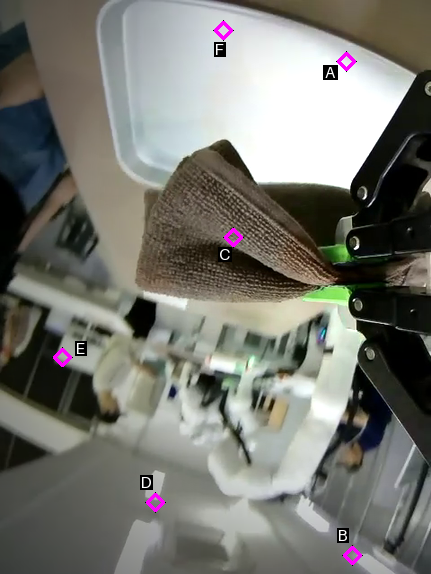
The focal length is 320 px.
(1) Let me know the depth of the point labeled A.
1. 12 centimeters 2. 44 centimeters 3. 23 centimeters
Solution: 3.
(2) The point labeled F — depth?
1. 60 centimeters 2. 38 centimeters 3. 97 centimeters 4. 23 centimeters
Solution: 4.
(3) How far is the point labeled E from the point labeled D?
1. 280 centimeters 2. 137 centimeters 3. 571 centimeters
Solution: 1.
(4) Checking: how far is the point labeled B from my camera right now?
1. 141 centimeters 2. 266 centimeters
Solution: 2.
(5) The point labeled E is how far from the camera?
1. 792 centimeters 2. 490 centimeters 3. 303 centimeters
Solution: 2.
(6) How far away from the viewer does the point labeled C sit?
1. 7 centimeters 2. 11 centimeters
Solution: 2.
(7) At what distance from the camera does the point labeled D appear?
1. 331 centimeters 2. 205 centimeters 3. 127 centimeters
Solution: 1.
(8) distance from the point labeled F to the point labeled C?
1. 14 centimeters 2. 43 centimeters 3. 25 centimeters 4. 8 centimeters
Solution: 3.
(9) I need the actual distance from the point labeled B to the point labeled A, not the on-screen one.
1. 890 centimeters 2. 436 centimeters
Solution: 2.
